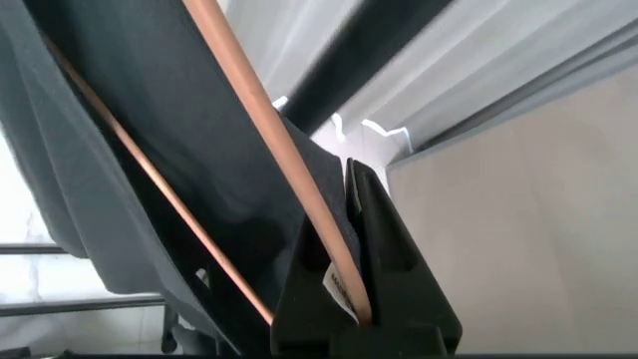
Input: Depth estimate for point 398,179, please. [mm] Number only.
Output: 1408
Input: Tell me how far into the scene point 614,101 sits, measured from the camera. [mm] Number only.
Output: 795
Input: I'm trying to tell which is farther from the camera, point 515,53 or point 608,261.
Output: point 515,53
